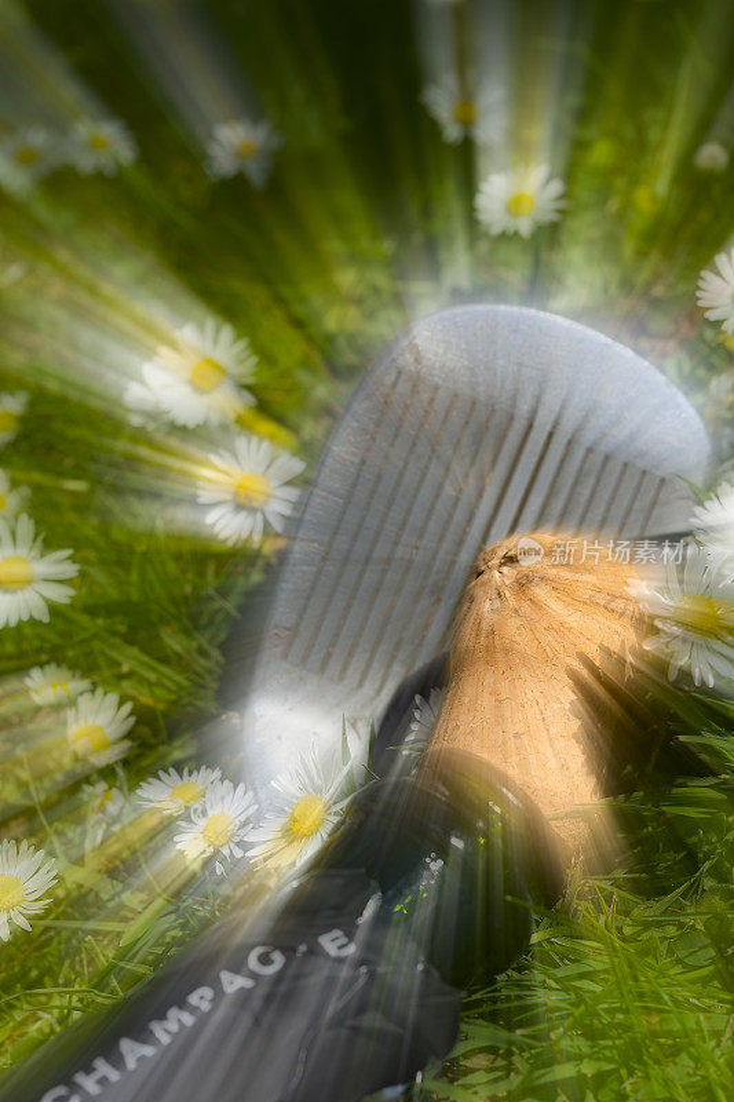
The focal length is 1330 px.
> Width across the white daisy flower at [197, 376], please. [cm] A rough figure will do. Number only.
2
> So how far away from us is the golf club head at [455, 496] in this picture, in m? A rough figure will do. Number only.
0.20
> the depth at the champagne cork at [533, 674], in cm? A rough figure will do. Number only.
17
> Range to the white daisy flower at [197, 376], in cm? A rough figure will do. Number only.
21
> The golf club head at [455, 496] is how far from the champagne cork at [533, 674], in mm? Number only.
36
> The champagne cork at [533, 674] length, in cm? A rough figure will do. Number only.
4
